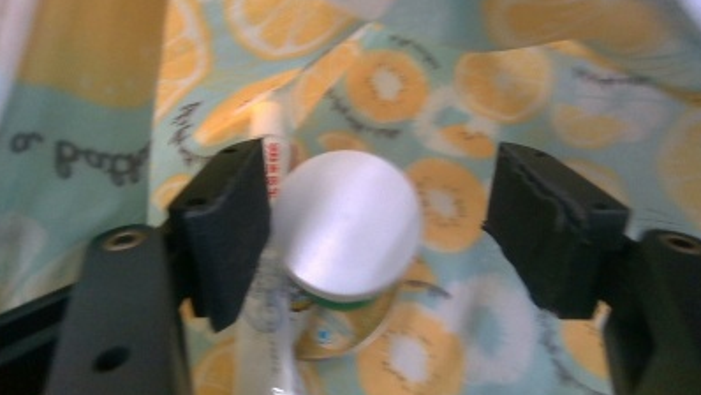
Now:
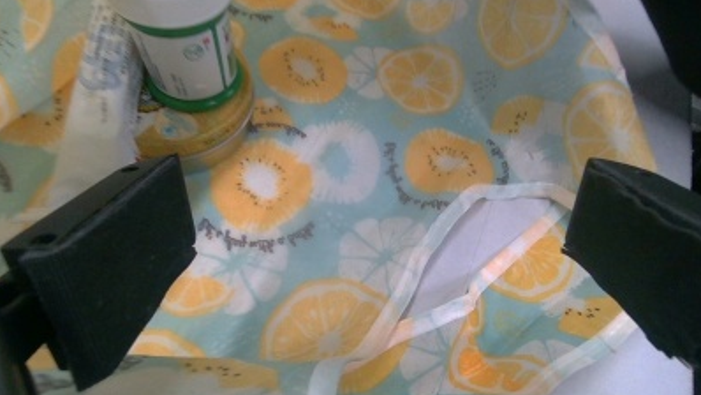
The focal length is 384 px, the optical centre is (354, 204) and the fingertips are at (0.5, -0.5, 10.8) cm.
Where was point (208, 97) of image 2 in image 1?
[363, 295]
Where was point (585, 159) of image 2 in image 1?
out of view
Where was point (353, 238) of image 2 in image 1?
out of view
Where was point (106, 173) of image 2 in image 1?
out of view
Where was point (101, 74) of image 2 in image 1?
[267, 313]
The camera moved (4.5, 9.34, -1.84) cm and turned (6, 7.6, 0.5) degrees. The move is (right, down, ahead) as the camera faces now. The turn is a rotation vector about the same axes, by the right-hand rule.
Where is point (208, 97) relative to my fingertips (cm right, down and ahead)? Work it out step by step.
Match in image 1: (363, 295)
Lens distortion: small
Without the rotation = (363, 295) rotated by (-6, -7.6, -0.5) degrees = (312, 340)
Parallax in y = 340 - 97 = 243 px
Pixels from centre = 340 - 204 = 136 px
Depth = (focal length * move down - pixels from centre * move ahead) / parallax = (384 * 9.34 - 136 * (-1.84)) / 243 = (3586.56 - (-250.24)) / 243 = 3836.8 / 243 = 15.8 cm
Right of the camera = (x - centre x) * depth / focal length = (208 - 354) * 15.8 / 384 = -6.0 cm
Down from the camera = (y - centre y) * depth / focal length = (97 - 204) * 15.8 / 384 = -4.4 cm
Offset = (right, down, depth) - fingertips = (-6.0, -4.4, 15.8) - (0.5, -0.5, 10.8) = (-6.5, -3.9, 5.0) cm
Is that point where the fingertips would close? no
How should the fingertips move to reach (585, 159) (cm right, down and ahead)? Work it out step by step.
Match in image 1: out of view, so can't triangulate
Estimated depth: about 17.8 cm
Right of the camera = (x - centre x) * depth / focal length = (585 - 354) * 17.8 / 384 = 10.7 cm
Down from the camera = (y - centre y) * depth / focal length = (159 - 204) * 17.8 / 384 = -2.1 cm
Offset = (right, down, depth) - fingertips = (10.7, -2.1, 17.8) - (0.5, -0.5, 10.8) = (10.2, -1.6, 7.0) cm
Is that point where the fingertips would close? no
